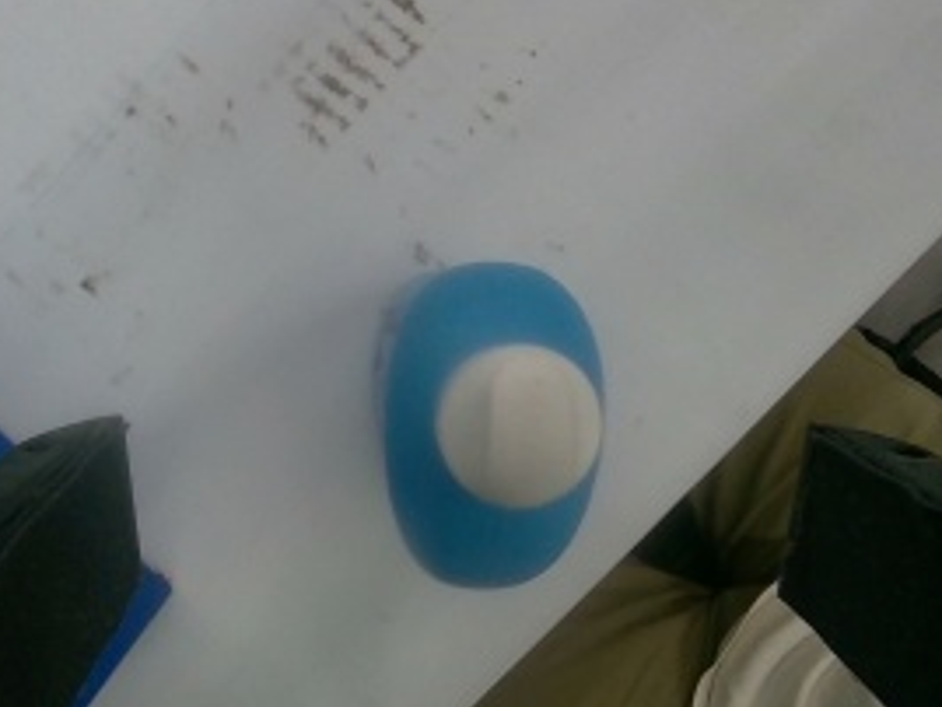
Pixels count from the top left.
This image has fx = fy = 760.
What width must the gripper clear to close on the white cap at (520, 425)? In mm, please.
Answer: 32 millimeters
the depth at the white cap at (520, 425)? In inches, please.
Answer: 5.7 inches
